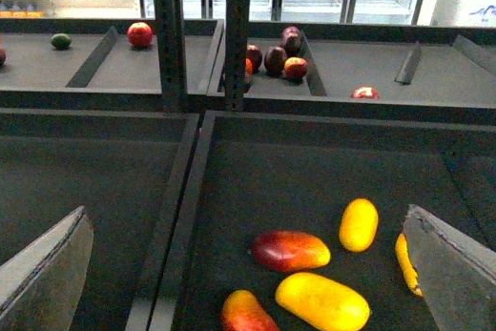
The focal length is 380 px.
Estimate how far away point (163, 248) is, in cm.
55.3
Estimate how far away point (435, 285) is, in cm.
8.5
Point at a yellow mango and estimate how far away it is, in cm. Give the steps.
Position in the image: (337, 310)
Edges: (312, 325), (334, 281)
Apparent size = sqrt((334 - 312)^2 + (325 - 281)^2) = 49 px
Physical size: about 6.6 cm
Depth = focal length * physical size / apparent size = 380 * 6.6 / 49 = 51.2 cm
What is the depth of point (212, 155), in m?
0.858
